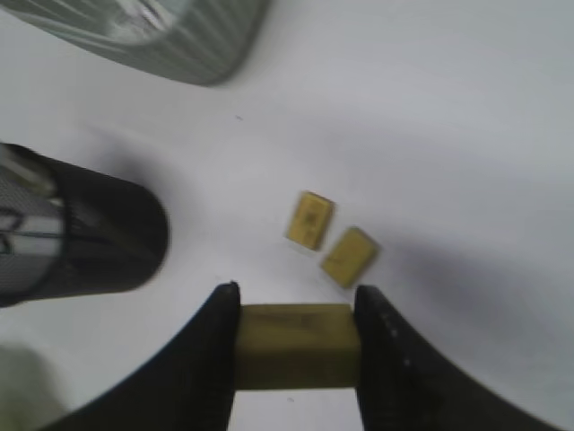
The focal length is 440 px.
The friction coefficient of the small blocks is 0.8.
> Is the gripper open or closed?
Partly open, with a block between its fingers
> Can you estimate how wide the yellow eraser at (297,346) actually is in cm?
2.0
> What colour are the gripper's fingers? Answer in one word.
Black
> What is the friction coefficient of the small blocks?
0.8
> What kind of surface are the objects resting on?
A plain white surface
